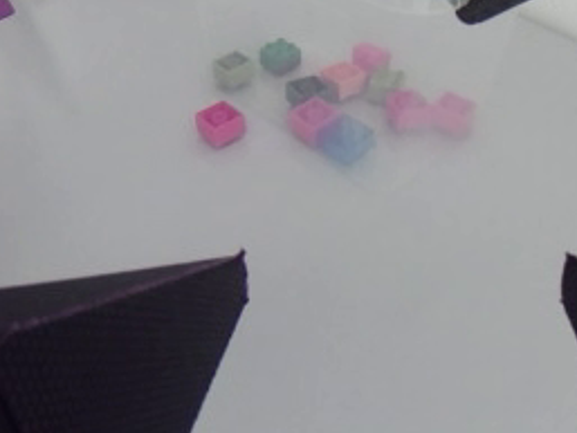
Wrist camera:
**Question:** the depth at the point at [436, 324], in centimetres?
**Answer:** 30.4 cm.

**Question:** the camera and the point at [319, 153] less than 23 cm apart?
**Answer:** nope

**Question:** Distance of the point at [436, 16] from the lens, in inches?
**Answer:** Looks like 10.6 in.

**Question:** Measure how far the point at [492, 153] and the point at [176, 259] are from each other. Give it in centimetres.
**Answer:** 27.4 cm

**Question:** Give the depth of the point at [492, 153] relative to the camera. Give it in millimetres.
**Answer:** About 413 mm.

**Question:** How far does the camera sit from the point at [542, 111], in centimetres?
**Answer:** The point at [542, 111] sits about 45.7 cm away.

